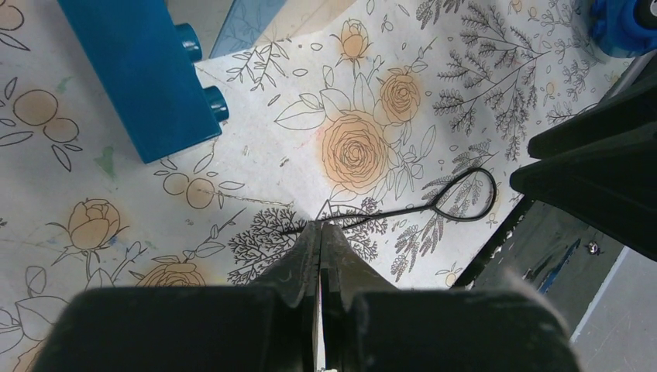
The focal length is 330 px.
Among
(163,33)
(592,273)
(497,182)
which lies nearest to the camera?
(163,33)

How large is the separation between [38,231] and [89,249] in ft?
0.054

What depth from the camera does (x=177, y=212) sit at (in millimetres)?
135

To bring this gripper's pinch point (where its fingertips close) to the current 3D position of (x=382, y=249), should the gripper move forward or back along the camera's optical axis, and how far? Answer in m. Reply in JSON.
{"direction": "forward", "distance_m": 0.033}

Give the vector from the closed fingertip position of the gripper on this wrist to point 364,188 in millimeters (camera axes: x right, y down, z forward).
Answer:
(20, -19, 26)

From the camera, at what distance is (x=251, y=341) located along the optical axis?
0.101 ft

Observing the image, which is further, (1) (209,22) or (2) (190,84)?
(1) (209,22)

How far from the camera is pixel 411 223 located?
190mm

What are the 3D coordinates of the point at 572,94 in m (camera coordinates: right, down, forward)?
(0.189, -0.074, 0.256)

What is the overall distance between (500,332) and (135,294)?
0.036 metres

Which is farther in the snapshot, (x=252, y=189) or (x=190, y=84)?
(x=252, y=189)

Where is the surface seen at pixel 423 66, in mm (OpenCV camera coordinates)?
(53, -70, 188)

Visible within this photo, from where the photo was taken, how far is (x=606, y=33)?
0.239m

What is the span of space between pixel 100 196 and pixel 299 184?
0.080 m

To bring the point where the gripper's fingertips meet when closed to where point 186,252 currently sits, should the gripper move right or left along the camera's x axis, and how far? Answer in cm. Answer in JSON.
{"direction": "left", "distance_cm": 5.7}

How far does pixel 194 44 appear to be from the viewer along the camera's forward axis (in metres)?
0.080

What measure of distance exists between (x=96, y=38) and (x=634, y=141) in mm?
187

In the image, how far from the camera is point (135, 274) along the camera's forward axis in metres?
0.130

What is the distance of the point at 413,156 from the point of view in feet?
0.618

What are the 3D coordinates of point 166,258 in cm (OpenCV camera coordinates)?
(-6.6, 2.8, 13.5)

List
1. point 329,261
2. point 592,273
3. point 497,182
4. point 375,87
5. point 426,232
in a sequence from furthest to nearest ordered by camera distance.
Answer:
point 592,273 → point 497,182 → point 426,232 → point 375,87 → point 329,261

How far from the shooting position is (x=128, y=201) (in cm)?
12.7

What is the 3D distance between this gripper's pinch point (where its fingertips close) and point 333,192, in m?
0.025

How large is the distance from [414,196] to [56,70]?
0.168 metres

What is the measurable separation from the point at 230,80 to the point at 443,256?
0.155 metres

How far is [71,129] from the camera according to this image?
4.66 inches
